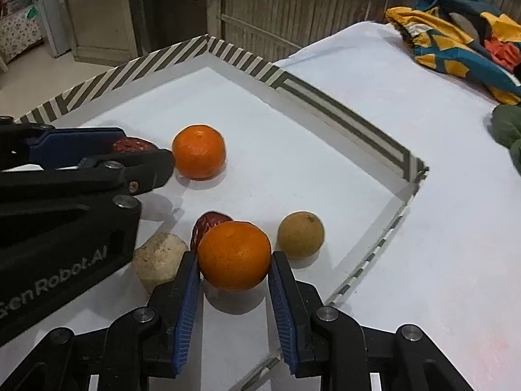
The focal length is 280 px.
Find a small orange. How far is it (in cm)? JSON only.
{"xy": [197, 148], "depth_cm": 16.3}
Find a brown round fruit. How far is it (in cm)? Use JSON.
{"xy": [301, 229], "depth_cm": 13.5}
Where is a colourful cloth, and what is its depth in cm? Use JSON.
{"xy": [434, 36], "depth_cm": 28.7}
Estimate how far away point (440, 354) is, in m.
0.052
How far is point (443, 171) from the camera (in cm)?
19.1
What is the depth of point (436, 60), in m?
0.293
